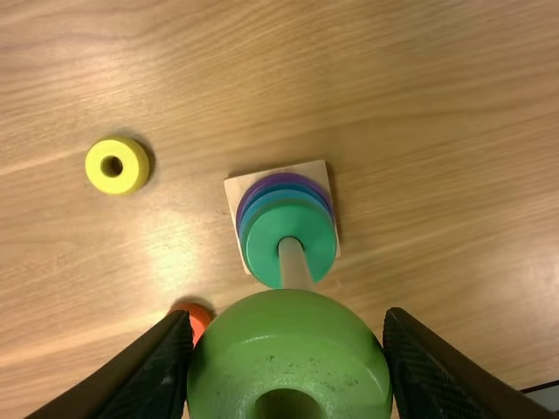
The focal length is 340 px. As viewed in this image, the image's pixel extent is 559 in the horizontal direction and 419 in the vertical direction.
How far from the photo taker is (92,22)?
0.874 feet

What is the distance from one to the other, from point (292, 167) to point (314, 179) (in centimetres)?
2.0

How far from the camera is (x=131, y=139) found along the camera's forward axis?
0.277 m

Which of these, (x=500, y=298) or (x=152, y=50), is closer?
(x=152, y=50)

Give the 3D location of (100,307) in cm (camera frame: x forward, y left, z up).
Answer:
(31.1, 16.8, -9.2)

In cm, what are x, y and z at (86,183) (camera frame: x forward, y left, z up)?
(29.0, 16.7, 2.1)

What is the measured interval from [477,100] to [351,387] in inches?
11.65

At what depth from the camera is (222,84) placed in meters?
0.280

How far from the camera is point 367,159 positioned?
297 mm

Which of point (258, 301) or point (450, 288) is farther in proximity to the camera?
point (450, 288)

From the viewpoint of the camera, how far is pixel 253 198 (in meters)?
0.243

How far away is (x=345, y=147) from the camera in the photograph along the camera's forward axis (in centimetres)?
29.5

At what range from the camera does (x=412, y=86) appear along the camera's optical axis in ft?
0.944

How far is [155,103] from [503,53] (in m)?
0.295

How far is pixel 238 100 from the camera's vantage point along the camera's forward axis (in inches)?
11.15

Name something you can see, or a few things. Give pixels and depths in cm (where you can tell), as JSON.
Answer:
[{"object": "dark green ring", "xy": [263, 247]}, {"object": "peg", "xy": [296, 266]}, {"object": "light green ring", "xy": [288, 353]}, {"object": "bench", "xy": [454, 131], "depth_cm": 29.6}, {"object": "yellow ring", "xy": [132, 168]}]

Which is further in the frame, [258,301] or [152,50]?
[152,50]

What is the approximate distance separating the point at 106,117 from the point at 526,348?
45.1 centimetres
